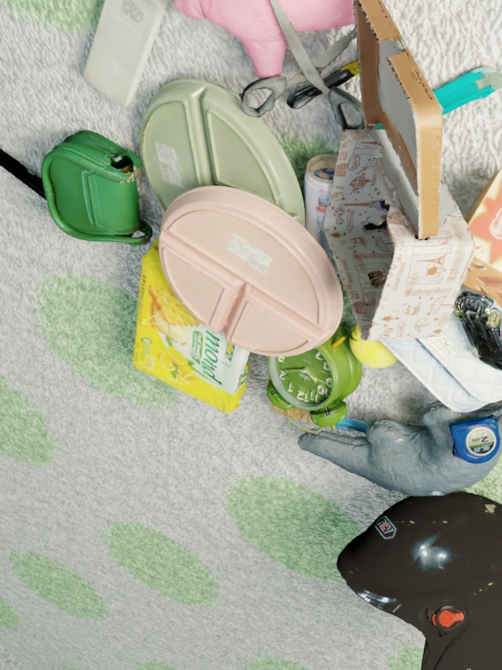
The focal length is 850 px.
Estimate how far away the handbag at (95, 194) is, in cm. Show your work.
Opposite edges: (94, 132), (94, 241)
Real span ≈ 12.9 cm
Apparent span = 241 - 132 = 109 px
Distance = focal length · real span / apparent span = 850 · 12.9 / 109 = 100.6 cm
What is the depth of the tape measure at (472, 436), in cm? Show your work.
Opposite edges: (452, 439), (500, 439)
Real span ≈ 5.5 cm
Apparent span = 500 - 452 = 48 px
Distance = focal length · real span / apparent span = 850 · 5.5 / 48 = 97.4 cm
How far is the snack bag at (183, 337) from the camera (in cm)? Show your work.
Opposite edges: (139, 275), (241, 397)
Real span ≈ 20.6 cm
Apparent span = √((241 - 139)² + (397 - 275)²) = 159 px
Distance = focal length · real span / apparent span = 850 · 20.6 / 159 = 110.1 cm
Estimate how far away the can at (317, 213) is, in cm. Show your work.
Opposite edges: (332, 154), (328, 257)
Real span ≈ 11.2 cm
Apparent span = √((332 - 328)² + (257 - 154)²) = 103 px
Distance = focal length · real span / apparent span = 850 · 11.2 / 103 = 92.4 cm
